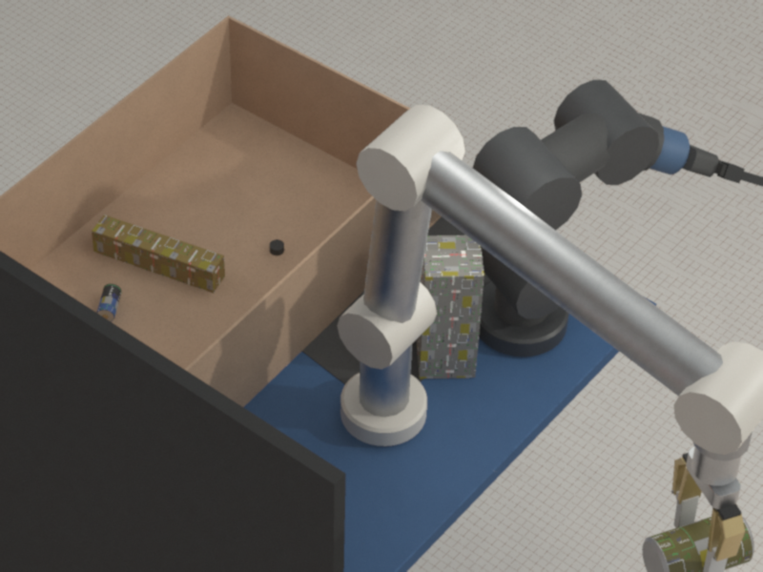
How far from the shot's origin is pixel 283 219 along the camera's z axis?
3.04m

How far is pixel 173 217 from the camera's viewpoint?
3035 millimetres

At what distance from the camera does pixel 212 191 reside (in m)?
3.08

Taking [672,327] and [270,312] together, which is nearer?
[672,327]

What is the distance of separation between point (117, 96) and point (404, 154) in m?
2.08

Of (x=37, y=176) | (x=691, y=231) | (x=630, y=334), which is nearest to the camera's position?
(x=630, y=334)

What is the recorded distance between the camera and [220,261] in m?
2.92

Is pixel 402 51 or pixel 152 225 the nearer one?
pixel 152 225

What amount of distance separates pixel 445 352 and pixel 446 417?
0.284ft

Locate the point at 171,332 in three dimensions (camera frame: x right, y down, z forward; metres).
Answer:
(-0.290, 0.064, 2.883)

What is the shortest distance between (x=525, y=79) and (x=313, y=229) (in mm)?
1502

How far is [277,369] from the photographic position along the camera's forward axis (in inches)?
111.44

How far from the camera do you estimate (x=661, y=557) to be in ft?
8.18

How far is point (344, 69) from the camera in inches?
174.71

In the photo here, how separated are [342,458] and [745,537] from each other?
544 mm

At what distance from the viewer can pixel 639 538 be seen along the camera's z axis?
11.851ft

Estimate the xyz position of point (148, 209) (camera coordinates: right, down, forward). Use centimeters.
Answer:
(-33.9, -11.2, 304.6)
